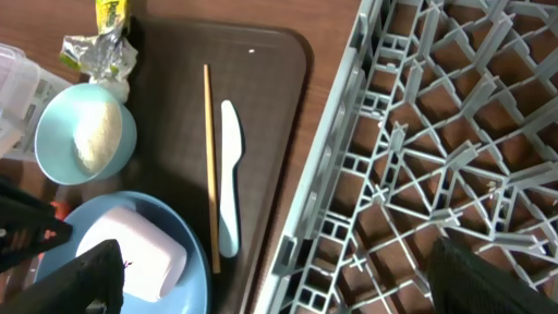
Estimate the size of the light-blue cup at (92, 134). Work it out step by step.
True size ≈ 12.1 cm
Opposite edges: (36, 134), (135, 134)
Apparent size = 135 - 36 = 99 px
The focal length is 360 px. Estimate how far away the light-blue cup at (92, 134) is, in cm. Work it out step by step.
Depth = focal length × true size / apparent size = 360 × 12.1 / 99 = 44.0 cm
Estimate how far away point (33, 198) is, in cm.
31.5
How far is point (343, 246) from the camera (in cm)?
33.5
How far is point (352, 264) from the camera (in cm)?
33.4
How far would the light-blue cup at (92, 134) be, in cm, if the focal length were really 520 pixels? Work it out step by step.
Depth = focal length × true size / apparent size = 520 × 12.1 / 99 = 63.6 cm
